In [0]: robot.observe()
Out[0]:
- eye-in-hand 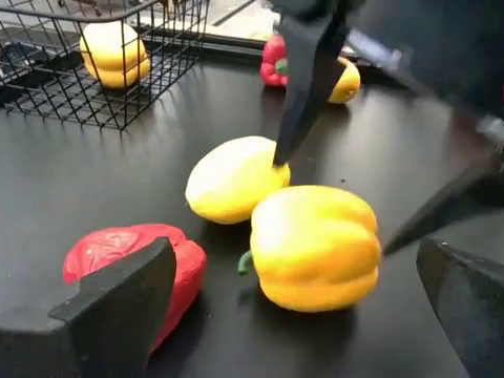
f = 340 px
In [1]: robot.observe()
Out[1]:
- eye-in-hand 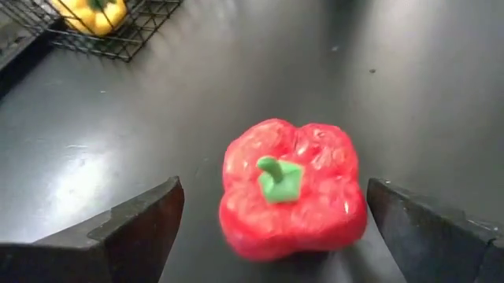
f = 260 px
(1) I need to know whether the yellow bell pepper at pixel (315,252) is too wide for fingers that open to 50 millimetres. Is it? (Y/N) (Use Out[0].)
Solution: Y
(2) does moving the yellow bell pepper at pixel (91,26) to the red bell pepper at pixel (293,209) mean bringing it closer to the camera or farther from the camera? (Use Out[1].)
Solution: closer
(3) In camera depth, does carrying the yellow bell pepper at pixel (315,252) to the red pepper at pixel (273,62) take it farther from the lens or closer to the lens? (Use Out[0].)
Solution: farther
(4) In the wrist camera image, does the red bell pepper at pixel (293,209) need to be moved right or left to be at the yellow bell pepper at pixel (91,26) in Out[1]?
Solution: left
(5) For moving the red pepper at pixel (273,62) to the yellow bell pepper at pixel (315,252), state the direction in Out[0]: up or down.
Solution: down
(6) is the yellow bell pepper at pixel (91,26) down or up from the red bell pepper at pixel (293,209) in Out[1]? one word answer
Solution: up
